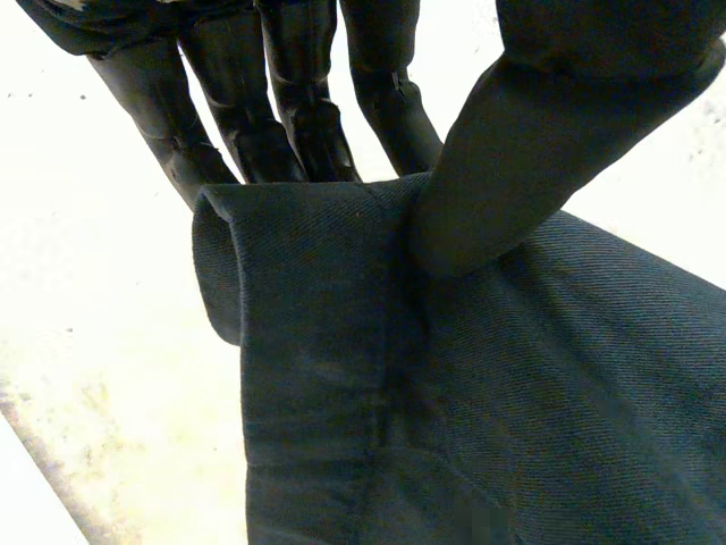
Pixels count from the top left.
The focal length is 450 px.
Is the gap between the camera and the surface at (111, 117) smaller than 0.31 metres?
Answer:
nope
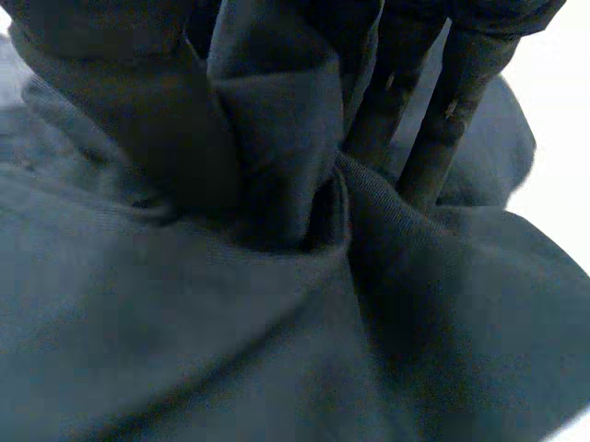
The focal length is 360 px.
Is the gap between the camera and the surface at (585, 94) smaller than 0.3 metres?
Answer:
nope
